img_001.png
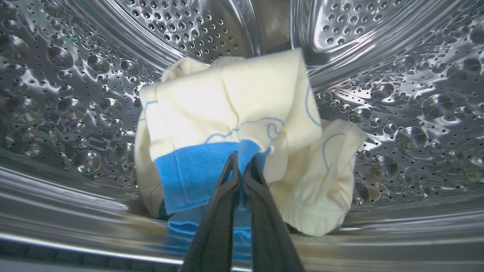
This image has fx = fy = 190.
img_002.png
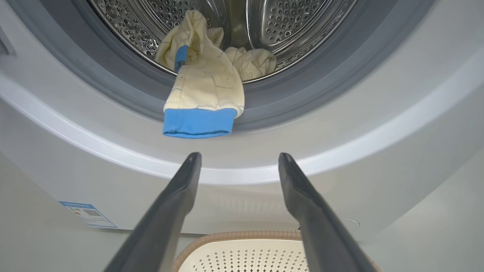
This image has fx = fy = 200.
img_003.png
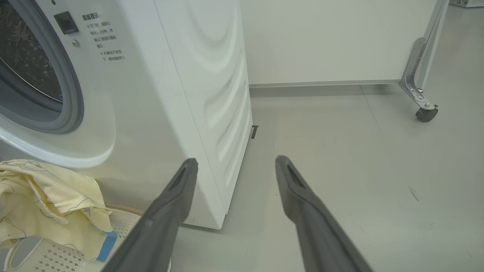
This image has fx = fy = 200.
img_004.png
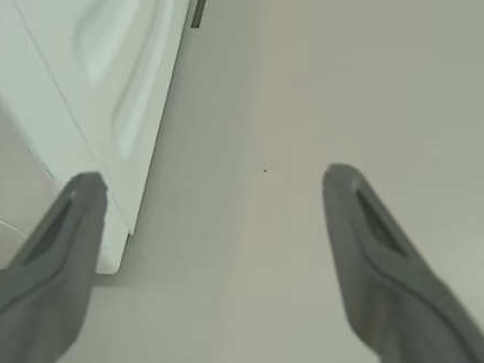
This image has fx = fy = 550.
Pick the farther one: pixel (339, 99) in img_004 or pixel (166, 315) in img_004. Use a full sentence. Out of pixel (339, 99) in img_004 and pixel (166, 315) in img_004, the one further from the camera is pixel (339, 99) in img_004.
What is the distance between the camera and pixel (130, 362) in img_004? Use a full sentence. The z-distance from the camera to pixel (130, 362) in img_004 is 47.1 cm.
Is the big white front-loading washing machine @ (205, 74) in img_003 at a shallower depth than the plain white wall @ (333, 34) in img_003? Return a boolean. True
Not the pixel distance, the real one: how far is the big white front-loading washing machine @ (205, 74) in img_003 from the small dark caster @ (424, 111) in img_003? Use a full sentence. distance from the big white front-loading washing machine @ (205, 74) in img_003 to the small dark caster @ (424, 111) in img_003 is roughly 76.4 cm
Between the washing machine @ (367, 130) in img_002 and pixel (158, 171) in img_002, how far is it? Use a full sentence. The distance from pixel (158, 171) in img_002 to the washing machine @ (367, 130) in img_002 is 25.8 cm.
